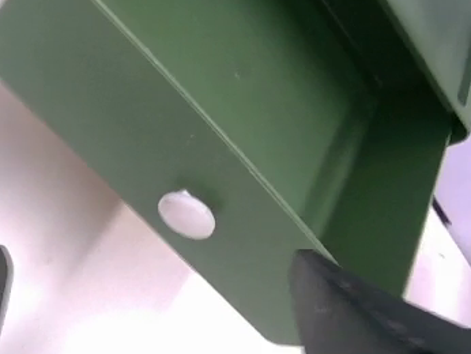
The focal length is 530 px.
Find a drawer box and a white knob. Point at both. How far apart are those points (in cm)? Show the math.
Drawer box: at (176, 36), depth ≈ 23.8 cm
White knob: at (184, 213), depth ≈ 18.8 cm
Difference across the image ≈ 7.8 cm
Depth difference = 23.8 − 18.8 = 5.0 cm
Distance = √(difference across the image² + depth difference²) = √(7.8² + 5.0²) = 9.3 cm
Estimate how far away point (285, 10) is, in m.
0.284
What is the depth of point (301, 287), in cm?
14.2
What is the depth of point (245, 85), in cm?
26.4
